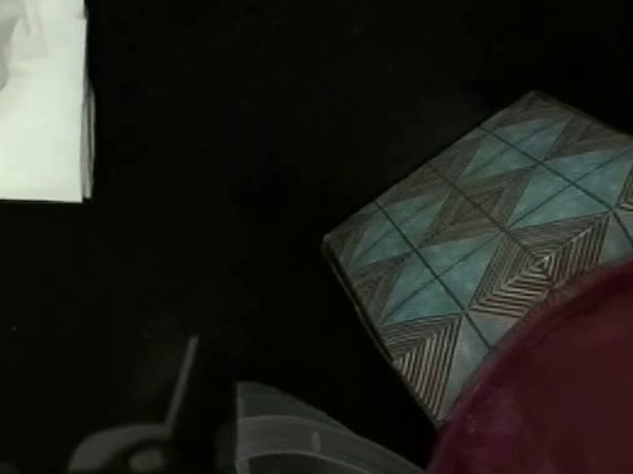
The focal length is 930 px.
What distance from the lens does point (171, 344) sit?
41.7cm

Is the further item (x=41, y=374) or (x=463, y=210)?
(x=41, y=374)

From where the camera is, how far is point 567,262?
29.2cm

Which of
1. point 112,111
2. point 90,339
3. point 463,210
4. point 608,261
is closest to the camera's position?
point 608,261

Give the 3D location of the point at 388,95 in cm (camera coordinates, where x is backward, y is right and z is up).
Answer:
(-39.8, 3.0, 6.0)

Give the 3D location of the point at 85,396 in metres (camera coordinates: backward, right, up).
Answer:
(-0.418, -0.105, -0.073)

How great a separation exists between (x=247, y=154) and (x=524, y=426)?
166mm

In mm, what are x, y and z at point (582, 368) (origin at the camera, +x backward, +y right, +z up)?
(-301, 86, -43)

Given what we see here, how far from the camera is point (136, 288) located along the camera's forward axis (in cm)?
40.5

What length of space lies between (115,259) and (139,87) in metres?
0.07

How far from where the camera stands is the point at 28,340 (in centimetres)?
40.4

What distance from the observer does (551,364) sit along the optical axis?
0.30 metres

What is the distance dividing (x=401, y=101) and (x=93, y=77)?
0.13 m

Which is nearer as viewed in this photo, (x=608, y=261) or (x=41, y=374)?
(x=608, y=261)

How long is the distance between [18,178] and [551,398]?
0.21m

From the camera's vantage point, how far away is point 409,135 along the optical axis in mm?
405

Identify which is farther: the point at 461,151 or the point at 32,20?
the point at 461,151

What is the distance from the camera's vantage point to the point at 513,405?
29.9 cm

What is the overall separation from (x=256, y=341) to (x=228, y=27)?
14.1 centimetres

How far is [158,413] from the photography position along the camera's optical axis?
428mm

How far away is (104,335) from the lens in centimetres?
41.0

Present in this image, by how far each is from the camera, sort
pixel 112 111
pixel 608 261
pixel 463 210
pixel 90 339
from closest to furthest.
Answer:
1. pixel 608 261
2. pixel 463 210
3. pixel 112 111
4. pixel 90 339

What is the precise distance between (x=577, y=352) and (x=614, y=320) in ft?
0.05
